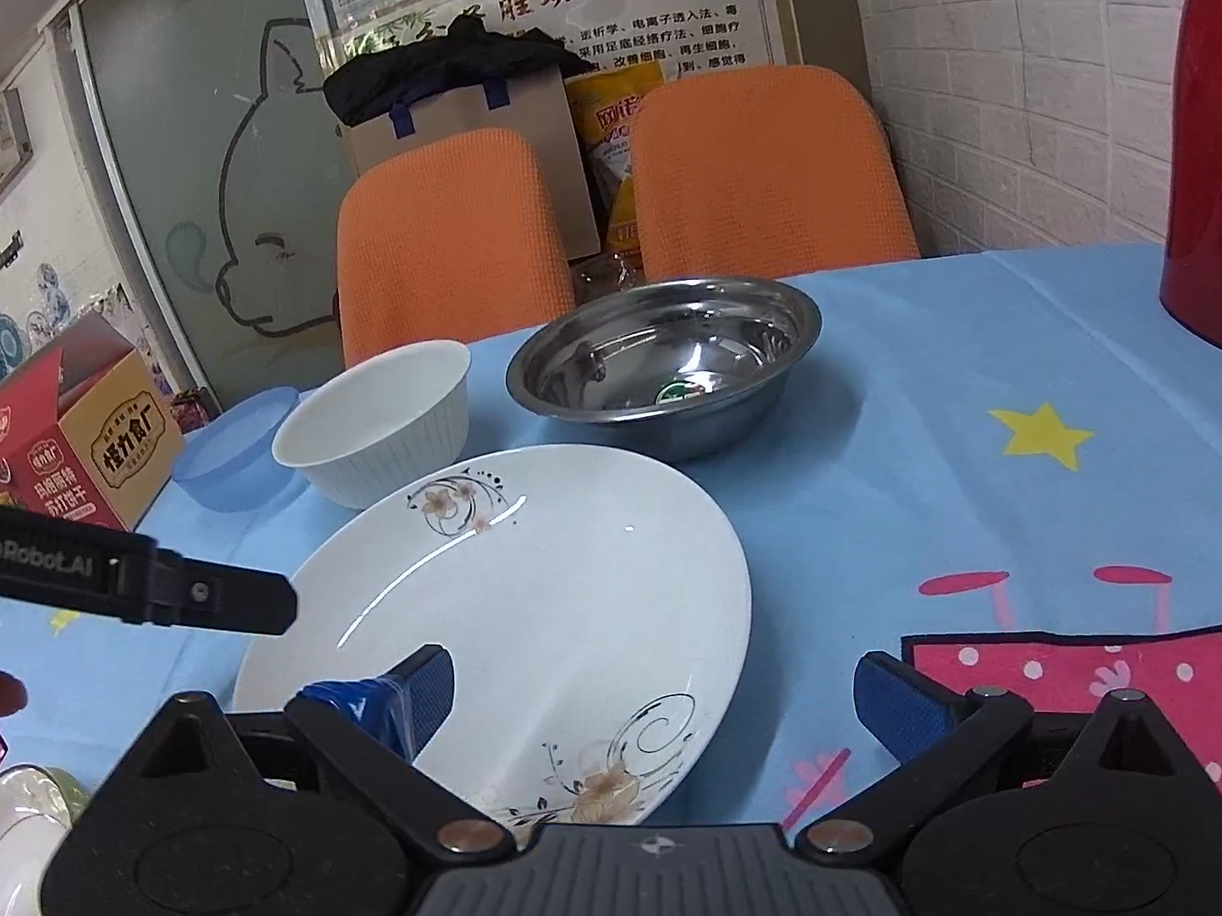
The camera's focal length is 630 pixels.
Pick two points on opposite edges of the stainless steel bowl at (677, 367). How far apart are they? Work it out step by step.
True size ≈ 12.3 cm
Edge pixels: (526, 407), (818, 334)
Apparent size = sqrt((818 - 526)^2 + (407 - 334)^2) = 301 px
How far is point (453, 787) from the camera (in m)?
0.168
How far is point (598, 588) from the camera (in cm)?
21.8
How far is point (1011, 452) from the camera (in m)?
0.234
